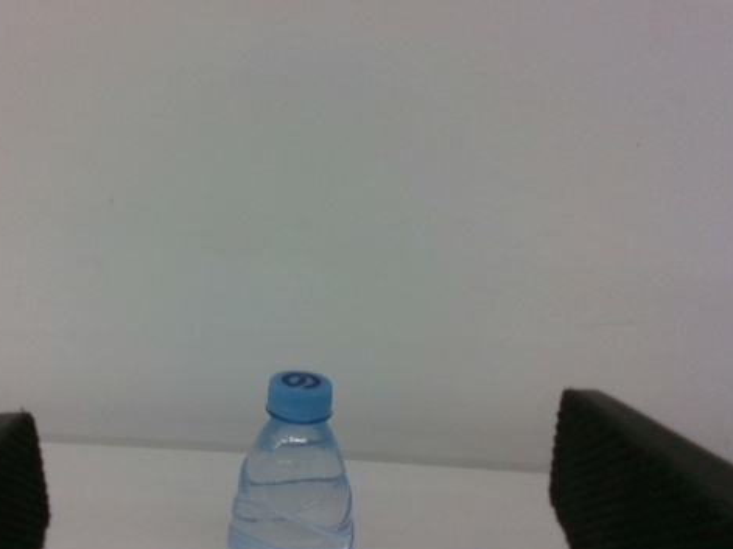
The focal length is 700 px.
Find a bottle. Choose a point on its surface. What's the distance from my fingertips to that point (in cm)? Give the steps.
Where the fingertips would meet: pixel (308, 473), depth ≈ 11.9 cm
Bottle: pixel (291, 512), depth ≈ 34.0 cm
Ahead = object depth - fingertip depth = 34.0 - 11.9 = 22.1 cm
Right of the fingertips ≈ 0.6 cm
Down from the fingertips ≈ 7.8 cm
Straight-line distance = √(ahead² + right² + down²) = √(22.1² + 0.6² + 7.8²) = 23.4 cm
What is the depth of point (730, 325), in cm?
61.8
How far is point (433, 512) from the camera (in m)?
0.553
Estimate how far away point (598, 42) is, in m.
0.556
